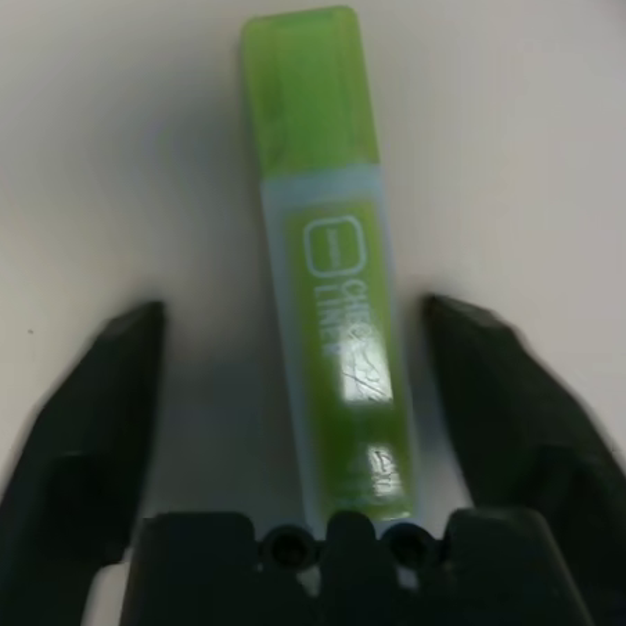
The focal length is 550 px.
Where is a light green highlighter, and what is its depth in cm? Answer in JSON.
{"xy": [305, 68], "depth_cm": 11.7}
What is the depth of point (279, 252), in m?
0.119
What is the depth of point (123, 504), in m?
0.085
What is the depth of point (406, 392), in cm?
11.6
